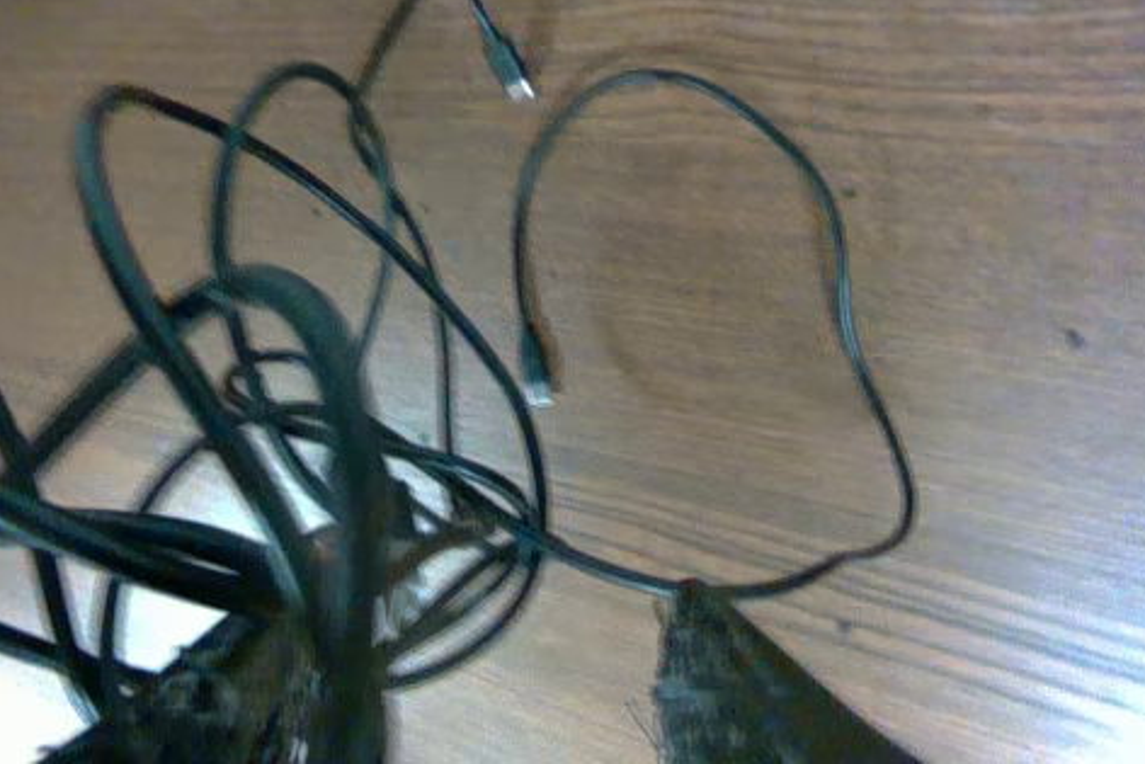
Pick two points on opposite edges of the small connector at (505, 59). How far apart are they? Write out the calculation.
Real size ≈ 2.6 cm
Endpoints: (491, 32), (524, 97)
Apparent size = √((524 − 491)² + (97 − 32)²) = 73 px
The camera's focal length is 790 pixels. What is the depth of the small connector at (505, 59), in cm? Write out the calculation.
Depth = focal length × real size ÷ apparent size = 790 × 2.6 ÷ 73 = 28.1 cm
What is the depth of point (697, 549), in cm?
28.6
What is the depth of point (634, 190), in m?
0.27
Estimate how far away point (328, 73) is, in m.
0.32
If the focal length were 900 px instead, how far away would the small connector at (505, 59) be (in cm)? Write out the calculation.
Depth = focal length × real size ÷ apparent size = 900 × 2.6 ÷ 73 = 32.1 cm
